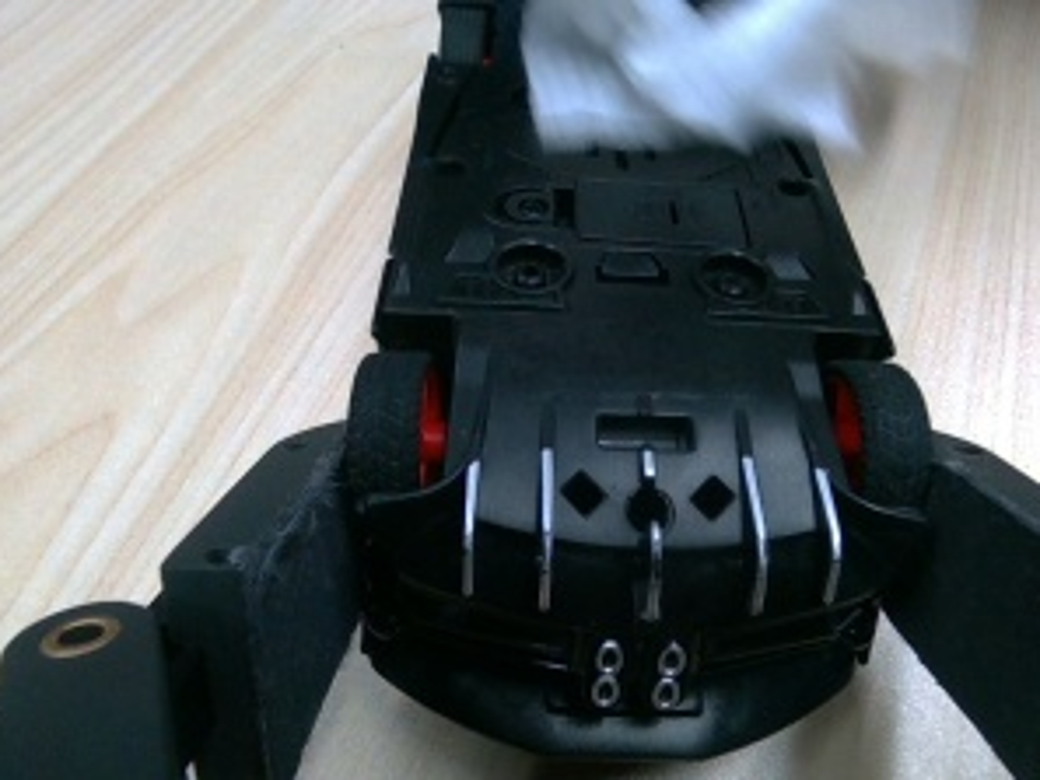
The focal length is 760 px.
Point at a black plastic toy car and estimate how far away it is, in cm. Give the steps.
Location: (639, 417)
Edges: (368, 359), (921, 486)
Size in the image = √((921 − 368)² + (486 − 359)²) = 567 px
True size ≈ 6.0 cm
Distance from the camera = focal length × true size / size in the image = 760 × 6.0 / 567 = 8.0 cm
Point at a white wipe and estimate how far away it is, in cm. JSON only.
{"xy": [660, 75], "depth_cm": 10.7}
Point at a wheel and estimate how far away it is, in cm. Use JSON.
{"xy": [877, 400], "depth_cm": 8.2}
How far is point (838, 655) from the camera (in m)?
0.084
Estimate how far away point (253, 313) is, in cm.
15.3
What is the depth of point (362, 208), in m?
0.165
